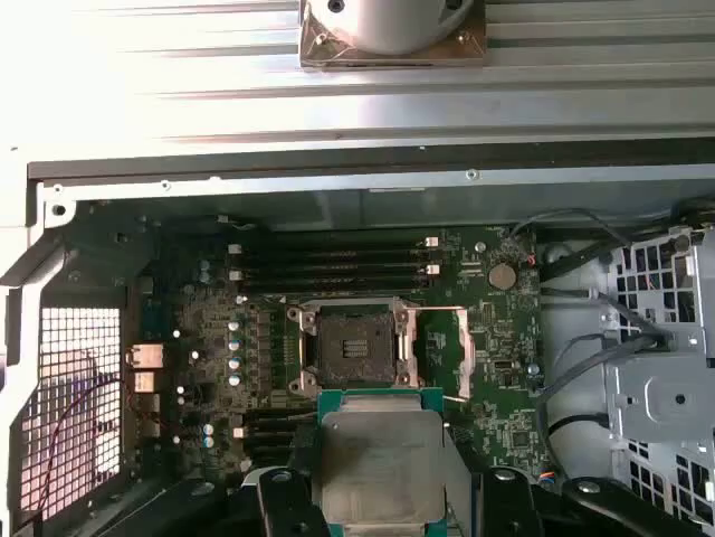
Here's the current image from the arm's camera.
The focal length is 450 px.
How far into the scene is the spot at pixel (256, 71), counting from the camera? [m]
0.384
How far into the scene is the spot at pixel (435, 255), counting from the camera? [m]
0.334
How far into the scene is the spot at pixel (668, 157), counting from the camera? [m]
0.195
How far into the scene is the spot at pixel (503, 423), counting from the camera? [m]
0.333
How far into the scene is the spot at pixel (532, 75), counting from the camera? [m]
0.379
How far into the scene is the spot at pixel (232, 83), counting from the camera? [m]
0.383
